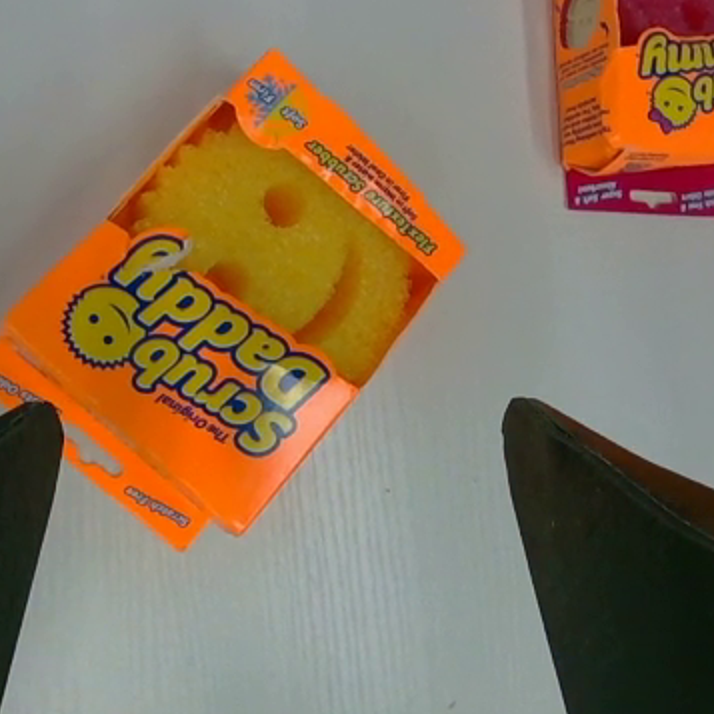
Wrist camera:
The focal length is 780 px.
The smiley-faced orange pack near (217,321) is located 4.4 inches from the end effector's fingertips.
The yellow sponge near (275,235) sits 5.1 inches from the gripper's fingertips.
